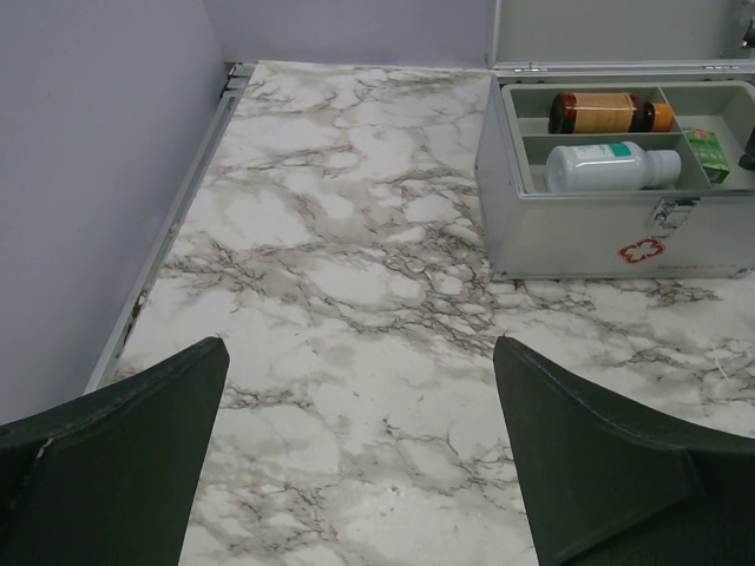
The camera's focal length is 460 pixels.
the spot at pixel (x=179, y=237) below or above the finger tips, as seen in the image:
Above.
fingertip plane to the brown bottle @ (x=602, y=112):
29.2 centimeters.
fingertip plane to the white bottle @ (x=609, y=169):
22.4 centimeters.
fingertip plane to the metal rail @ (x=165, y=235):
29.1 centimeters.
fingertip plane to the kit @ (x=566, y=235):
20.2 centimeters.
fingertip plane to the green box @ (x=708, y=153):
26.4 centimeters.
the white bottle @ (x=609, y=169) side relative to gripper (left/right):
Right.
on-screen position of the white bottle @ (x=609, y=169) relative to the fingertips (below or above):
Above.
